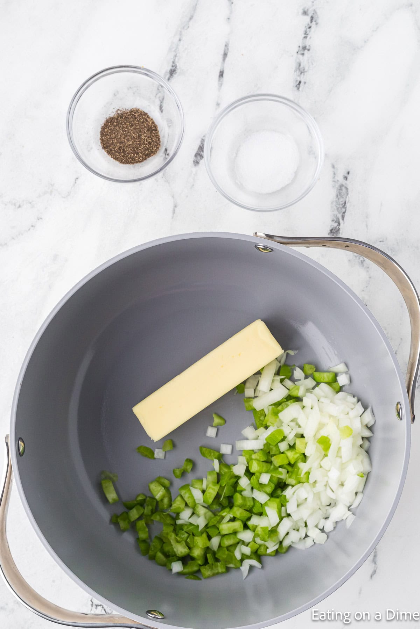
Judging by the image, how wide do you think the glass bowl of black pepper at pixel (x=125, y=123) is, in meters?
0.09 m or so.
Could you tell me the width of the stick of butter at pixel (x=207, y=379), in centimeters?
It's about 3 cm across.
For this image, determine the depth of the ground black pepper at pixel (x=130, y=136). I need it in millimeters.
It's roughly 482 mm from the lens.
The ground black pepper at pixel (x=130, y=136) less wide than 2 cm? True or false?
false
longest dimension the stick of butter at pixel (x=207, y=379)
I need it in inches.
Approximately 4 in.
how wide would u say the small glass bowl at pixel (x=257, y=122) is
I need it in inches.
I'd estimate 4 in.
